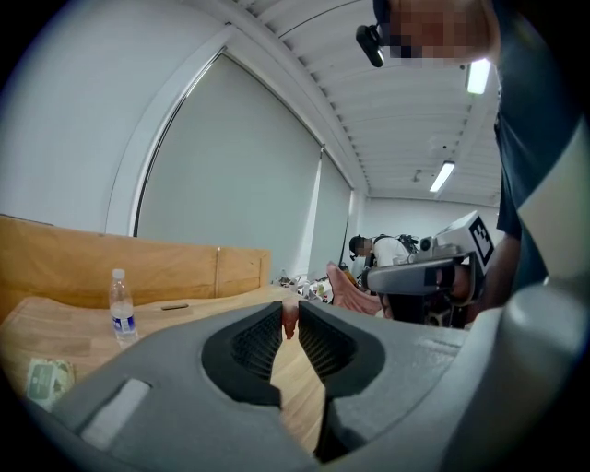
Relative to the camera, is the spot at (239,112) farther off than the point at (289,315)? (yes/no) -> Yes
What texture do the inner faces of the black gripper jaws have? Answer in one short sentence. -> They are covered in fine ridges.
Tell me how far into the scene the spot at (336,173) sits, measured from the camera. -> About 8.5 feet.
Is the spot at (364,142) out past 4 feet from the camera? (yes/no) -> Yes
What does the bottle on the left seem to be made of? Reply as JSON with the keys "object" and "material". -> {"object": "bottle", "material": "clear plastic"}
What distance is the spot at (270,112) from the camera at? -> Looks like 3.8 feet.
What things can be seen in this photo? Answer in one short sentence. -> A gripper, a wooden table, a bottle, window blinds, ceiling lights and two people are in view.
